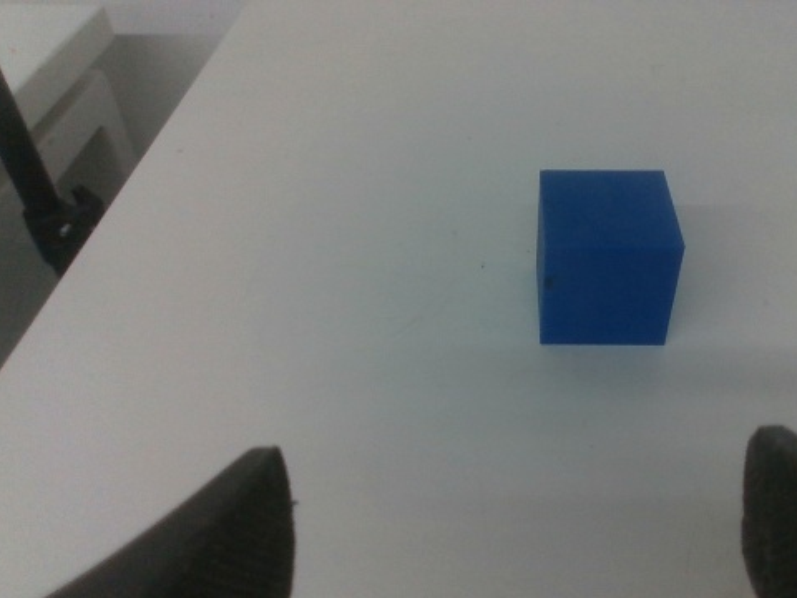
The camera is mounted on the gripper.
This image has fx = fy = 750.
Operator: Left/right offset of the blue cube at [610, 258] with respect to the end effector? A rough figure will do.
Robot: right: 3 centimetres
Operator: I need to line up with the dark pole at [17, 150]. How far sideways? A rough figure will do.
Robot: left: 27 centimetres
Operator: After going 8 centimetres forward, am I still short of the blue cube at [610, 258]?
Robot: yes
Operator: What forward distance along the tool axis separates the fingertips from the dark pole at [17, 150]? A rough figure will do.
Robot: approx. 33 centimetres
